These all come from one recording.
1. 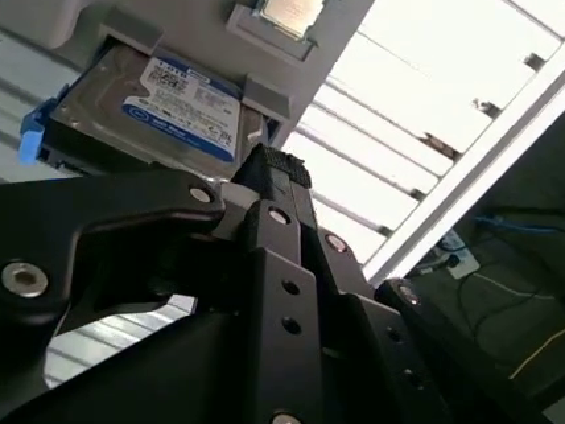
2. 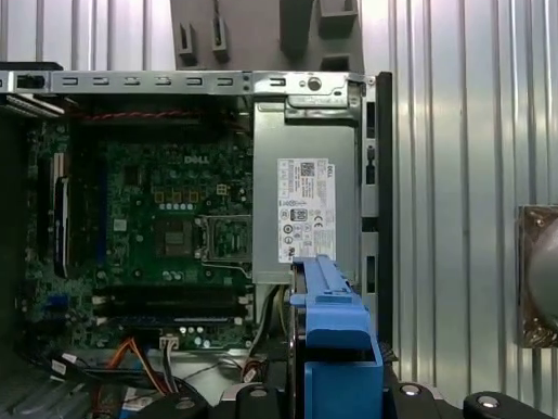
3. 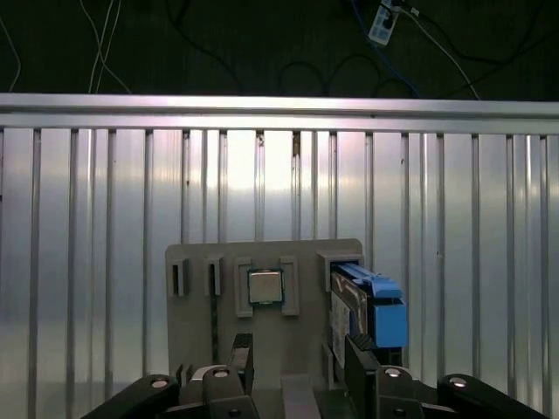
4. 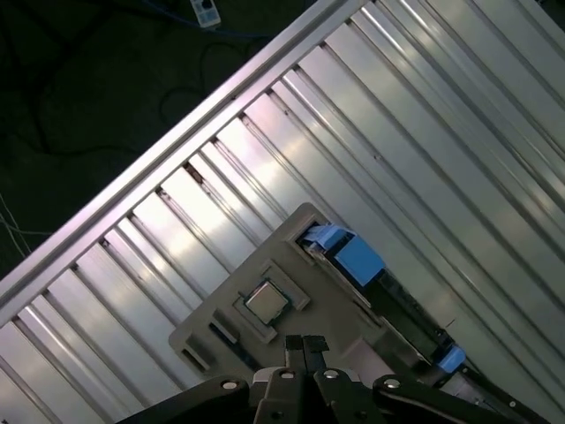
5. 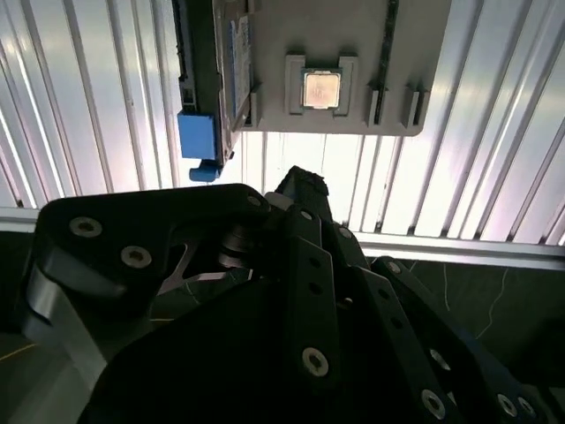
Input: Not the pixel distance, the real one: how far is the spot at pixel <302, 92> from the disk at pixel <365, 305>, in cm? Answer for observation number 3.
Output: 112.3 centimeters
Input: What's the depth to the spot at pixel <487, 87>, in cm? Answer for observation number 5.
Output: 33.0 centimeters
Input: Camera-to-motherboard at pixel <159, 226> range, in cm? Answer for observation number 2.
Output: 46.4 centimeters
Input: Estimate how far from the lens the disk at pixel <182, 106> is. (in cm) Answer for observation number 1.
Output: 27.4 centimeters
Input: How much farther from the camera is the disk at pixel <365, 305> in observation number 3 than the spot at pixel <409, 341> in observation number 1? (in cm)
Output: 12.0 centimeters
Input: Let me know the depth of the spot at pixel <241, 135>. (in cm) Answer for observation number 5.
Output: 36.7 centimeters
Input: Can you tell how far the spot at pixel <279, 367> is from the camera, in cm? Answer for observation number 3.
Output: 36.2 centimeters
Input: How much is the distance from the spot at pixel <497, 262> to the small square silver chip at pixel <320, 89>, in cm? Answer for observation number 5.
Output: 31.7 centimeters
